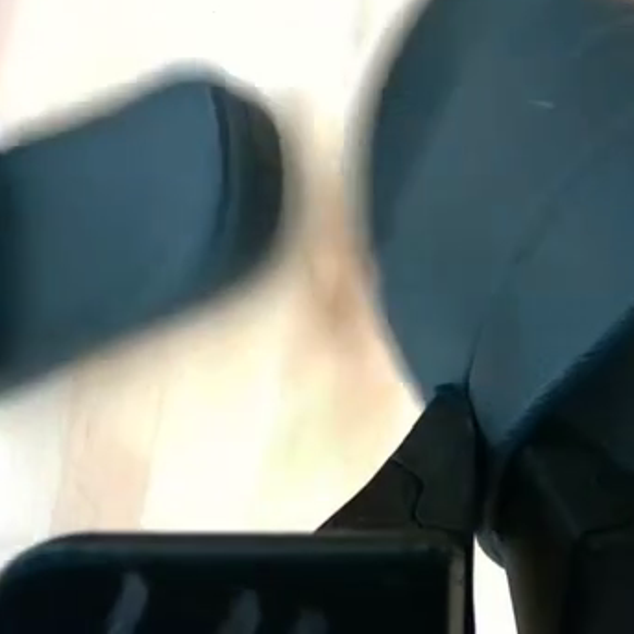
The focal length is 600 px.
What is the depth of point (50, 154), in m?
0.204
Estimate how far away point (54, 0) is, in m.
0.245
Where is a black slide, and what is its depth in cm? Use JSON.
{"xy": [23, 252], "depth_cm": 21.7}
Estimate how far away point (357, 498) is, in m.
0.066
